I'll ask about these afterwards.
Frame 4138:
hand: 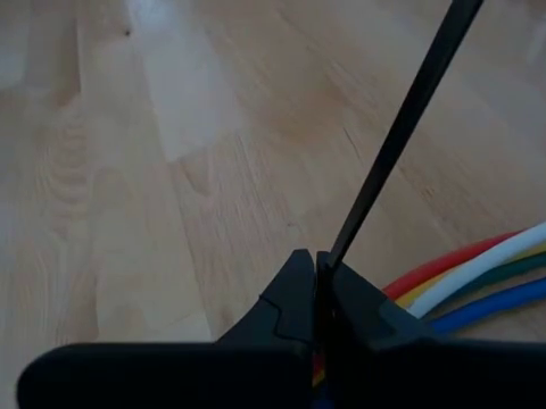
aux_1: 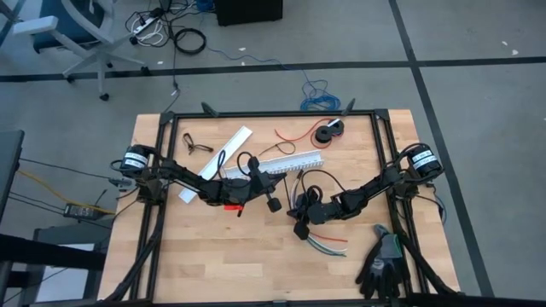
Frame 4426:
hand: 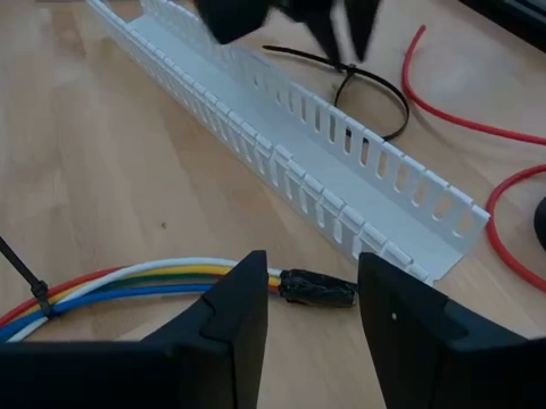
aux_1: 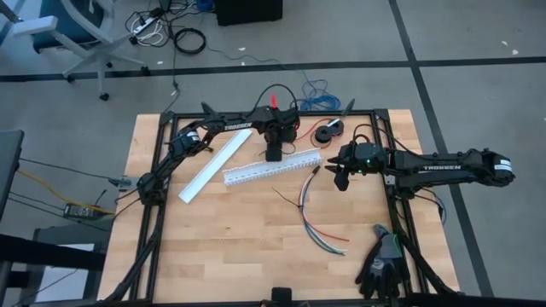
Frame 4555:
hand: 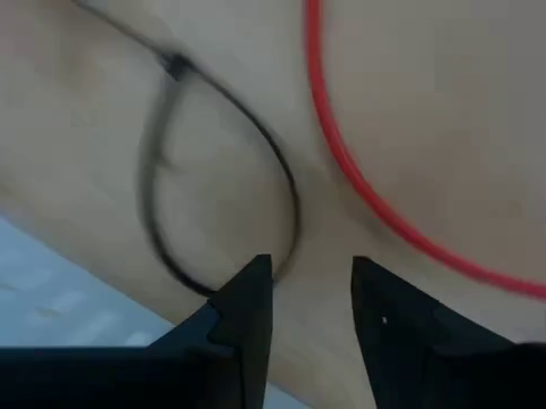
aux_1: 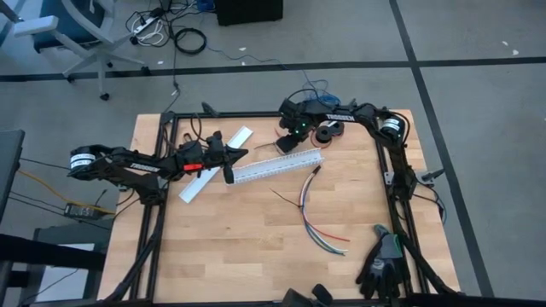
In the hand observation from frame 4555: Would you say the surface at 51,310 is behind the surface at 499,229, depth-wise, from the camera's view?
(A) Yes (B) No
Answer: A
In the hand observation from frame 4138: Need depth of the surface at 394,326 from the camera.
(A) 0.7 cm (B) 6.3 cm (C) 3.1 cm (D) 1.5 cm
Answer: B
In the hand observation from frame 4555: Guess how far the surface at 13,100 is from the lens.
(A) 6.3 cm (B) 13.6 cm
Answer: B
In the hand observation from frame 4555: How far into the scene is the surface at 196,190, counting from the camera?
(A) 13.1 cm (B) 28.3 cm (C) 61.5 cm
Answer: A
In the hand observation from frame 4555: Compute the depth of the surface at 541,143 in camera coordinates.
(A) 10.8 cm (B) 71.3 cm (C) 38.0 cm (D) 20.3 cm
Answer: A
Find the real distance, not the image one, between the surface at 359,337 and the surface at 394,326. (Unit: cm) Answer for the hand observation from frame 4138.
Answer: 0.6 cm
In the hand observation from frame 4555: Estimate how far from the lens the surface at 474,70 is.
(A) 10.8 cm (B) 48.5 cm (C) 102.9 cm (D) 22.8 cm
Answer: A
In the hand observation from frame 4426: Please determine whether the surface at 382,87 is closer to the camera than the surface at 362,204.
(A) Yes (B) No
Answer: B
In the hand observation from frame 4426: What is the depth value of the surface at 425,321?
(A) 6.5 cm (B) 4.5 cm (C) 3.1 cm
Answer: A
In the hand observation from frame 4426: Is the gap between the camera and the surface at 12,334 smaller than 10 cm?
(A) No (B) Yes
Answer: A
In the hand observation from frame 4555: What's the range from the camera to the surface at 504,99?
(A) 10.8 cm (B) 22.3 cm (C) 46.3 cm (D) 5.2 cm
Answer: A
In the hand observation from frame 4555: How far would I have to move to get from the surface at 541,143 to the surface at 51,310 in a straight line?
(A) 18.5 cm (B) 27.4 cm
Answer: A
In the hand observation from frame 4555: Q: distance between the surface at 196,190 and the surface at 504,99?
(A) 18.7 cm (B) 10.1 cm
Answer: B
